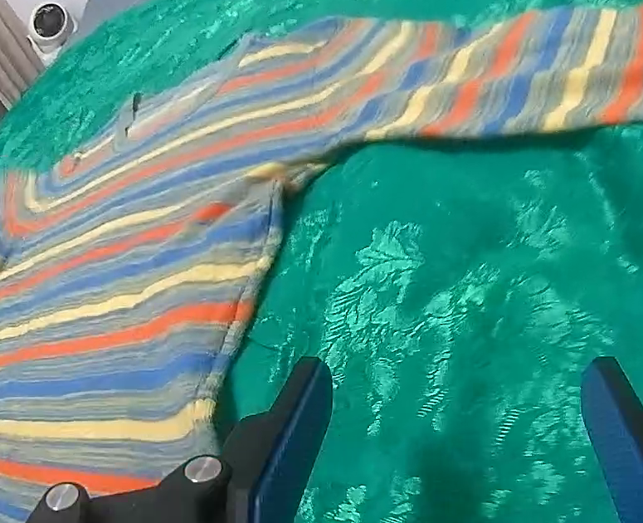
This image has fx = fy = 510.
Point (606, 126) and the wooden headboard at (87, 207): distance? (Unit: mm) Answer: No wooden headboard visible.
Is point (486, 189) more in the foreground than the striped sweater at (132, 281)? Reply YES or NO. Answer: YES.
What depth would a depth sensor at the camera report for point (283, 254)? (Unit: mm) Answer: 256
